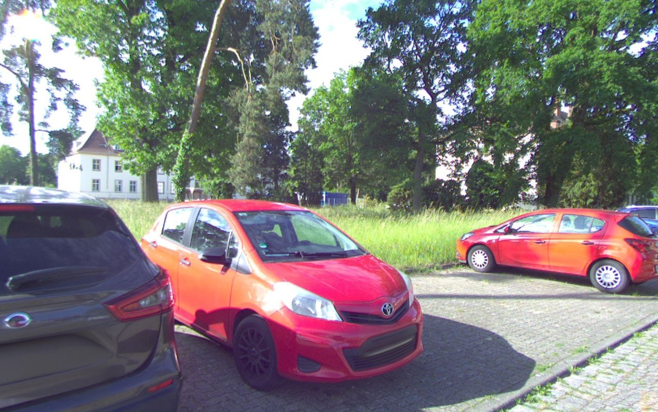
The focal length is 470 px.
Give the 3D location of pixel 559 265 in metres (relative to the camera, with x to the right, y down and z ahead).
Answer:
(4.53, 1.12, 9.52)

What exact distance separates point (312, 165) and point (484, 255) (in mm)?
46425

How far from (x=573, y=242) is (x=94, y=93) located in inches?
1160

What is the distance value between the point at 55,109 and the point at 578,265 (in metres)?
43.4

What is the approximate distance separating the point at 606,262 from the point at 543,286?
47.8 inches

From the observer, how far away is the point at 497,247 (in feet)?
34.1

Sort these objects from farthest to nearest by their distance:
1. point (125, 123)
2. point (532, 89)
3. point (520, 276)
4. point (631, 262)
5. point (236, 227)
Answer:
point (532, 89), point (125, 123), point (520, 276), point (631, 262), point (236, 227)

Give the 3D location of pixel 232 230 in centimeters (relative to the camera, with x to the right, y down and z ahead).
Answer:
(-92, 22, 438)

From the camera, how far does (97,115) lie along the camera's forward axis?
29.4 meters

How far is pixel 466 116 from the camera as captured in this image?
32074 millimetres

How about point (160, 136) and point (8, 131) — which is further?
point (8, 131)

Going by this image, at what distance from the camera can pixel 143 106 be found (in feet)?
107

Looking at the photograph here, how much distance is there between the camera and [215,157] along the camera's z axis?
27970 mm

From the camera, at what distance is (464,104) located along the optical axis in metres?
32.5

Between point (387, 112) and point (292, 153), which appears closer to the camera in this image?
point (387, 112)

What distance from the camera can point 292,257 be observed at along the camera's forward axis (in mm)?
4133

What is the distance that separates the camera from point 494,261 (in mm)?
10493

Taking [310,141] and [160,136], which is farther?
[310,141]

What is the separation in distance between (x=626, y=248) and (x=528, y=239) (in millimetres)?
1720

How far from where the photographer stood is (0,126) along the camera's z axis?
37.9 metres

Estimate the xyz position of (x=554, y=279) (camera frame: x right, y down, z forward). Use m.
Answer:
(4.54, 1.44, 9.75)

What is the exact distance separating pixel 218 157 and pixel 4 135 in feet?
77.1

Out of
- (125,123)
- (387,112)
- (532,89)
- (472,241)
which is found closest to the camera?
(472,241)
